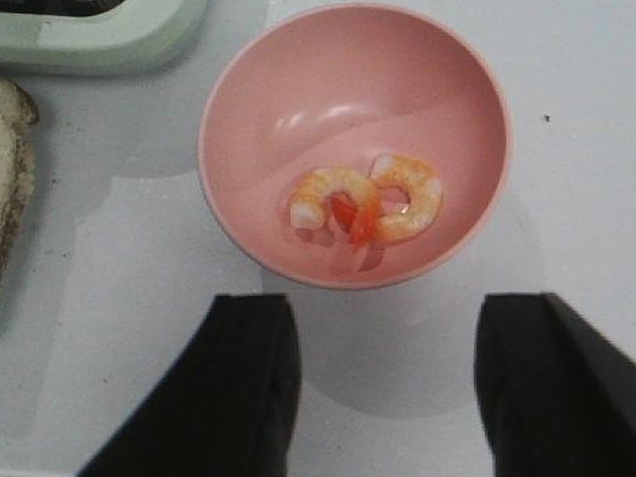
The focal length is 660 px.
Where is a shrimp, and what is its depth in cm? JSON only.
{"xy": [394, 170], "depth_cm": 32.6}
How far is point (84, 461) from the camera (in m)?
0.30
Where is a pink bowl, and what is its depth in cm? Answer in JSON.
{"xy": [343, 85], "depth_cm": 33.7}
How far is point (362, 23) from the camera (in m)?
0.32
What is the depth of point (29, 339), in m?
0.32
